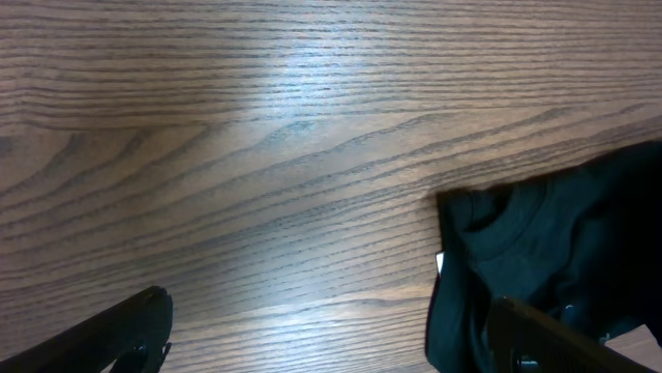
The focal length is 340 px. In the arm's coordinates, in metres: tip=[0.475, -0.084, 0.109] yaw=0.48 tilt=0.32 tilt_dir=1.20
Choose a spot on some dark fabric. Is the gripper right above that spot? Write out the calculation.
Dark fabric: at (552, 237)
Spot straight below the gripper: (284, 197)
Offset right in the picture ≈ 0.212 m
Offset up in the picture ≈ -0.045 m
Picture right, in the arm's axes = (cos(yaw), sin(yaw)) = (cos(0.48), sin(0.48)) = (0.887, 0.462)
Picture up, in the arm's axes = (-sin(yaw), cos(yaw)) = (-0.462, 0.887)
Move = offset right × picture right + offset up × picture up = 0.212 × (0.887, 0.462) + (-0.045) × (-0.462, 0.887) = (0.209, 0.058) m
Target = tip + move = (0.475, -0.084) + (0.209, 0.058) = (0.684, -0.026) m
Length of the move = √(0.209² + 0.058²) = 0.217 m
Lined up (within 0.02 m)? 0.217 ≥ 0.02, so no
